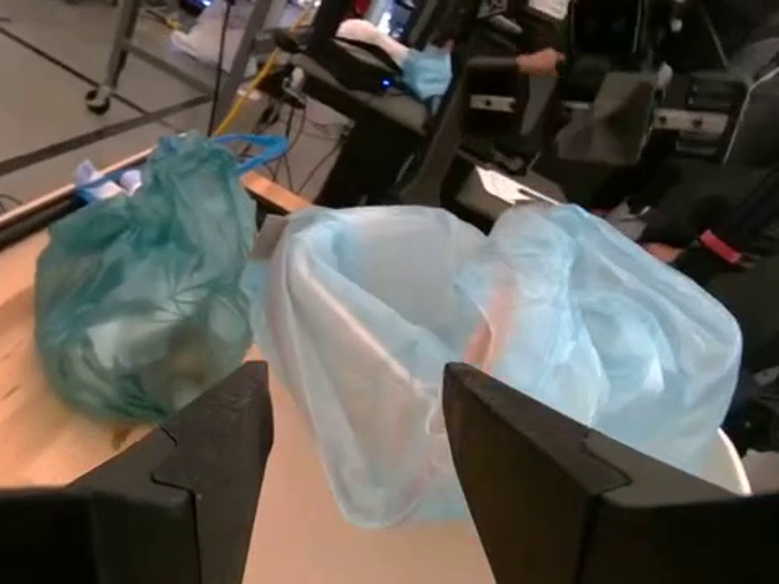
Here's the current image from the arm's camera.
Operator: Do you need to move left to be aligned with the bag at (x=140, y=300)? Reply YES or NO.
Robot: YES
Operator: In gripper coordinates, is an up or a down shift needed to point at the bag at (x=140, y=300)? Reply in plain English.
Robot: In gripper coordinates, pointing straight at the bag at (x=140, y=300) requires the gripper to move down.
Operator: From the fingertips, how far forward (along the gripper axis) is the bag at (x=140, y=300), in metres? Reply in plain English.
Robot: The bag at (x=140, y=300) lies ahead of the gripper tips, along the gripper axis, by 0.261 m.
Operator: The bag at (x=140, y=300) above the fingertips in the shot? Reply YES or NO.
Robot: YES.
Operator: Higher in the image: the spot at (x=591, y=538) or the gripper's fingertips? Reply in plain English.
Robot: In the image, the gripper's fingertips appear higher than the spot at (x=591, y=538).
